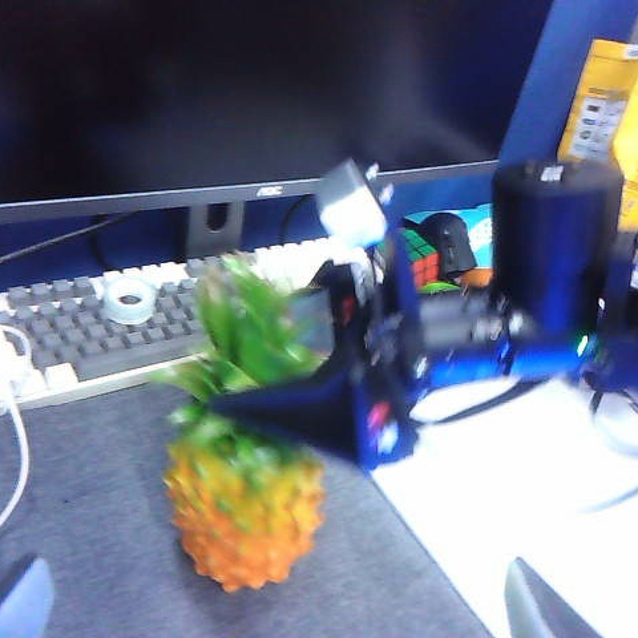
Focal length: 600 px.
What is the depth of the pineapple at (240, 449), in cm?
37.2
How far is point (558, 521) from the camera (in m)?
0.519
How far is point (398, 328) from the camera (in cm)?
30.9
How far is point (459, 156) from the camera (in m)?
0.659
